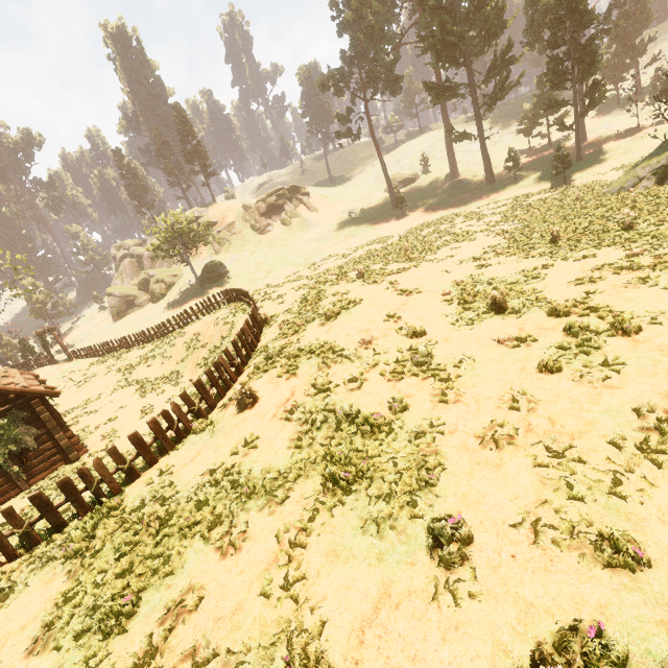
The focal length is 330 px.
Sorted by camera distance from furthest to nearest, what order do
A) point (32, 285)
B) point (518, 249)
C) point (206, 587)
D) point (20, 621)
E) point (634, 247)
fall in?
point (32, 285), point (518, 249), point (634, 247), point (20, 621), point (206, 587)

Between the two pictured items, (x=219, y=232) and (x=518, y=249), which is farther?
(x=219, y=232)

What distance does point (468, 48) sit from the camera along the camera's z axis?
1458 inches

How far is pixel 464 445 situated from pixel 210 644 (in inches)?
211

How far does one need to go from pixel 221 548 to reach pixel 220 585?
71cm

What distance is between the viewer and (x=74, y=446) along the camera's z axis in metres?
15.9

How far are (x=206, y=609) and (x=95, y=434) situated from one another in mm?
16527

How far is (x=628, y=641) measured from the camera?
344 cm

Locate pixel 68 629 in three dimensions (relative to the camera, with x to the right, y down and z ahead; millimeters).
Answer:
(-4697, 5233, 5906)

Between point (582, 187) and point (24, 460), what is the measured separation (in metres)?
40.8

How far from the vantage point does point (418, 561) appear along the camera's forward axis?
5.09 m

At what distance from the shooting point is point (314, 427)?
8695 mm

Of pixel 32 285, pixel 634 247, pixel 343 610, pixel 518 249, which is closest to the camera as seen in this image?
pixel 343 610

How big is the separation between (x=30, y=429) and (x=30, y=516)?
4.07 meters

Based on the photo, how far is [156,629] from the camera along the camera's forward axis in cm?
549

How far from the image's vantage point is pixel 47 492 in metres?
13.6

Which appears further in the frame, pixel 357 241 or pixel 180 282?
pixel 180 282

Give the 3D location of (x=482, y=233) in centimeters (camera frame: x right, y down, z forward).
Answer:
(1069, -724, 2402)

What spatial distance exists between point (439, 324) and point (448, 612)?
9.08m

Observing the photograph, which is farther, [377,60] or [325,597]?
[377,60]

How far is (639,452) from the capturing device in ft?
17.6

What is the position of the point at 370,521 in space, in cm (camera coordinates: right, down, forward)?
(63, 330, 588)

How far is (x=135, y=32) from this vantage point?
6988cm
